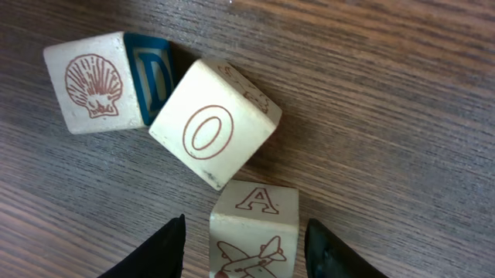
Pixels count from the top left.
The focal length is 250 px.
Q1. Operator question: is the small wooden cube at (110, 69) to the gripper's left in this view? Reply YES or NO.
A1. YES

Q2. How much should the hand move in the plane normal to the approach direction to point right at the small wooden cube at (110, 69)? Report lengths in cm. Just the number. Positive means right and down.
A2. (-4.1, -5.8)

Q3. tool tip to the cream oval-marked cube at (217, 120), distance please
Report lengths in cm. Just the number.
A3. 4.6

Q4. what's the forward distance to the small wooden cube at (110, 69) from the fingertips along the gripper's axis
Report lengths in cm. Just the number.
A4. 0.7

